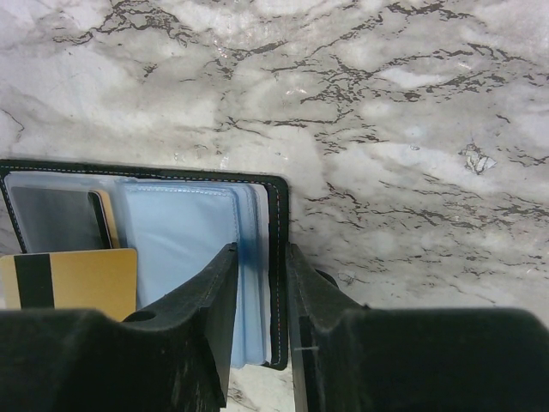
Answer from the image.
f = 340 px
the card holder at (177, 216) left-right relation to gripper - Left
